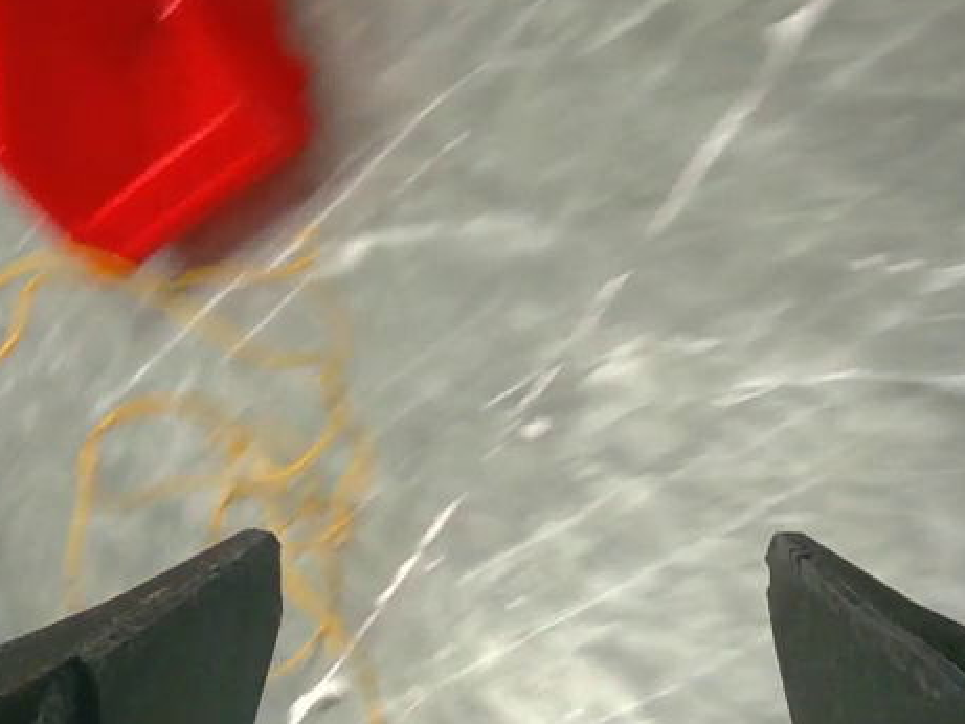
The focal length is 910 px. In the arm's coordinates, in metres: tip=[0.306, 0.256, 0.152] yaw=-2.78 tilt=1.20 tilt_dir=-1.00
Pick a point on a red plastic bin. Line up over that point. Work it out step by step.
Red plastic bin: pixel (147, 84)
Going straight down, the gripper lands at: (762, 617)
Error right in the image ~ -0.302 m
Error up in the image ~ 0.284 m
Image right, in the arm's axes = (cos(yaw), sin(yaw)) = (cos(-2.78), sin(-2.78)) = (-0.935, -0.354)
Image up, in the arm's axes = (-sin(yaw), cos(yaw)) = (0.354, -0.935)
Move = error right * image right + error up * image up = -0.302 * (-0.935, -0.354) + 0.284 * (0.354, -0.935) = (0.383, -0.159) m
Target = tip + move = (0.306, 0.256) + (0.383, -0.159) = (0.689, 0.097) m
Distance to move = sqrt(0.383**2 + (-0.159)**2) = 0.415 m
Already lined up (within 0.02 m)? 0.415 >= 0.02, so no
